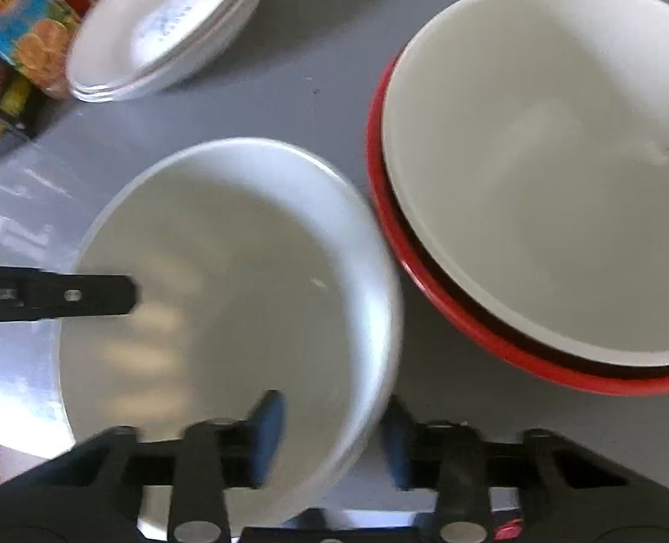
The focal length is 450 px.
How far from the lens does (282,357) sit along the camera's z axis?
0.18 meters

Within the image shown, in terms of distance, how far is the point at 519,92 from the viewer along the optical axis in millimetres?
180

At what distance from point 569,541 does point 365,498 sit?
0.16 metres

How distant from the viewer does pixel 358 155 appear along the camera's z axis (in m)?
0.25

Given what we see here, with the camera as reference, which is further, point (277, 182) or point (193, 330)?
point (193, 330)

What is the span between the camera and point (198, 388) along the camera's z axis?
7.29 inches

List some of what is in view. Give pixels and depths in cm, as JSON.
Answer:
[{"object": "small bowl", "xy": [222, 282], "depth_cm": 19.5}, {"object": "large bowl", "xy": [592, 161], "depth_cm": 19.0}, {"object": "red bowl", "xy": [441, 282], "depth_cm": 12.7}]

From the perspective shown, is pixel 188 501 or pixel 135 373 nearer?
pixel 188 501

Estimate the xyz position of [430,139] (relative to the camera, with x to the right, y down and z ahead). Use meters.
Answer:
(0.035, -0.049, 0.159)

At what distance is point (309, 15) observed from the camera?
12.18 inches

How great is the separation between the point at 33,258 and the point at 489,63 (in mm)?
367

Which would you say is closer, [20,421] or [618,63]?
[618,63]

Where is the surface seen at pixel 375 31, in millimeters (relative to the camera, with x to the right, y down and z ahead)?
(29, -170, 283)

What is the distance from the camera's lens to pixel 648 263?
6.63 inches

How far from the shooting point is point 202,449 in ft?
0.26

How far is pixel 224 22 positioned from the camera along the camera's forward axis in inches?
10.77

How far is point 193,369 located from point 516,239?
15.6cm

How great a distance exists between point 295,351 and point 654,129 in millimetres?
202
